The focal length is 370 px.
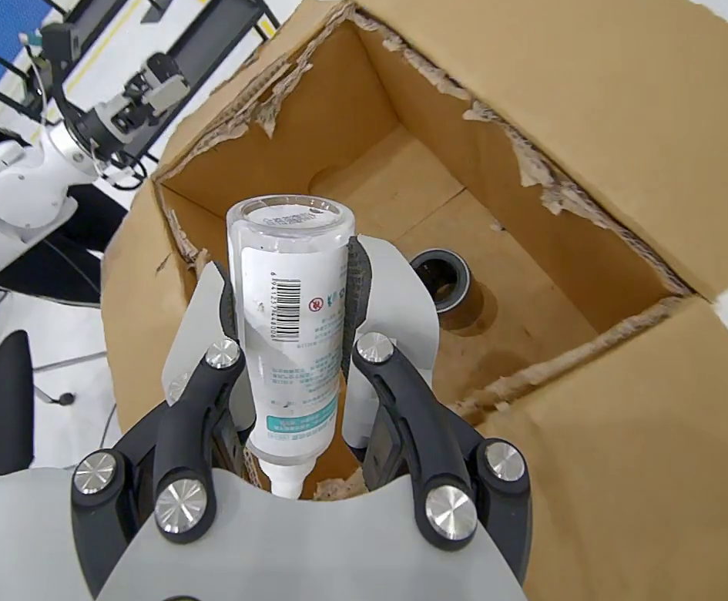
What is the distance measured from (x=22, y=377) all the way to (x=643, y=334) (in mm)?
1403

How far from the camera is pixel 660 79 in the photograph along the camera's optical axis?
0.171 metres

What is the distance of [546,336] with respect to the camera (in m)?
0.313

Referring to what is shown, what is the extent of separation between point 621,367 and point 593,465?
0.131ft

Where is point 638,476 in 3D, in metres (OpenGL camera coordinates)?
(0.103, -0.067, -0.150)

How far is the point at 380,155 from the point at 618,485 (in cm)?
35.6

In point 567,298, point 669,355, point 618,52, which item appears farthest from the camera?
point 567,298

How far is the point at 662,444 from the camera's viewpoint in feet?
0.489

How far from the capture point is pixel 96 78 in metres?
2.122

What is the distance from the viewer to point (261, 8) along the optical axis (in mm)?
1085

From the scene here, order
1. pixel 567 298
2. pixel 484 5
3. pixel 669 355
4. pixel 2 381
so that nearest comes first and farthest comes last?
1. pixel 669 355
2. pixel 484 5
3. pixel 567 298
4. pixel 2 381

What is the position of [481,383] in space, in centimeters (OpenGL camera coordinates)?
(9.3, -6.9, -32.4)

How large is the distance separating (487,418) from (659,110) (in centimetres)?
16.5

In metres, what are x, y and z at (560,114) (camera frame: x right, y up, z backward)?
(0.100, 0.095, -0.186)

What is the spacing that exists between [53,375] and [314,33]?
76.66 inches

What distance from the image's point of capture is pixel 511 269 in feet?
1.093

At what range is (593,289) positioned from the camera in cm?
24.2

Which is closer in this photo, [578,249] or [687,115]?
[687,115]

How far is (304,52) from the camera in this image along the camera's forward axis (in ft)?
0.917

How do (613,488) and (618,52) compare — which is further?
(618,52)

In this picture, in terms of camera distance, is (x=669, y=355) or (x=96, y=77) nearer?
(x=669, y=355)

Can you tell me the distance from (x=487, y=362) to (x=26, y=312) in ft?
7.768

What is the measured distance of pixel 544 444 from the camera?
0.164 meters
